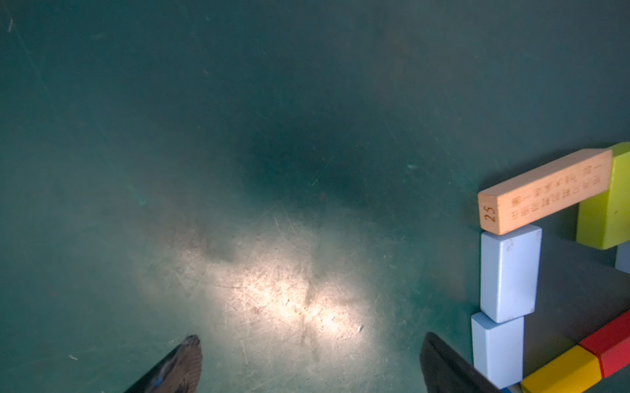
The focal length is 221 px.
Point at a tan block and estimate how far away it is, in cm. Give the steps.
Location: (545, 191)
Edges: (537, 168), (555, 212)
Size in the image = sqrt((555 - 537)^2 + (212 - 168)^2) = 48 px
Actual size ≈ 2.8 cm
Distance from the camera = focal length * actual size / size in the image = 221 * 2.8 / 48 = 12.9 cm
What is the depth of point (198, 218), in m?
0.118
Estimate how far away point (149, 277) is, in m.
0.123
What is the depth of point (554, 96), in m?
0.128
